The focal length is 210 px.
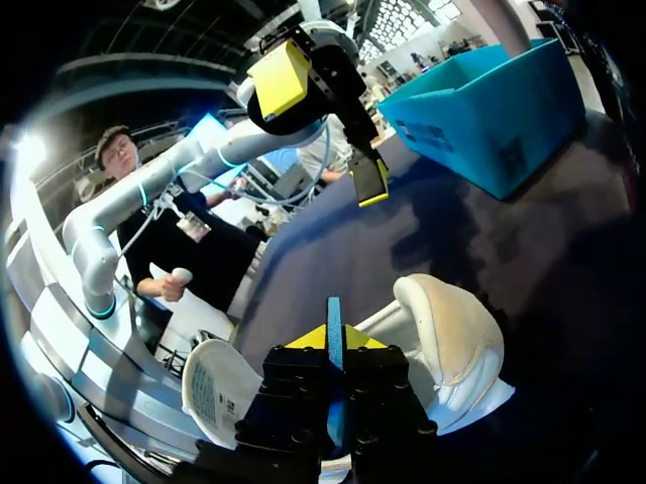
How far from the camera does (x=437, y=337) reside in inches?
2.43

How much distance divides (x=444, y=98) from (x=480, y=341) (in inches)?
8.38

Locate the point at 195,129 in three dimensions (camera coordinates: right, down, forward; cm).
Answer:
(-123.1, -102.8, 132.4)

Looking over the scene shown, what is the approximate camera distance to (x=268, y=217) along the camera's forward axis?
13.158 feet

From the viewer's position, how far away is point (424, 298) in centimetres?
7.2

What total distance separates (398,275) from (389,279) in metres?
0.014

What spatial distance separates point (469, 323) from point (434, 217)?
234 millimetres

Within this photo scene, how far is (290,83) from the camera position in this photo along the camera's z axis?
0.064 m

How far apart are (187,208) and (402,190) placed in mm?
775

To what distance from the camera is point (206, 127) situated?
4.472 feet

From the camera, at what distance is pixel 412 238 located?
0.919 ft

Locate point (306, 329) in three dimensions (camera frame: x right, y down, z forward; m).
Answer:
(-0.049, 0.129, 0.317)

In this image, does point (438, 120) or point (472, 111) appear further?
point (438, 120)

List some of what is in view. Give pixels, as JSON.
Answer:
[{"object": "blue insole", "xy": [333, 315]}]

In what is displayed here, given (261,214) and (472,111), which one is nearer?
(472,111)

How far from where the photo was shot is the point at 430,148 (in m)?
0.323

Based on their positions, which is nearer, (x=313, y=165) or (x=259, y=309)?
(x=259, y=309)

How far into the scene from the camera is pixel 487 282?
0.162 m
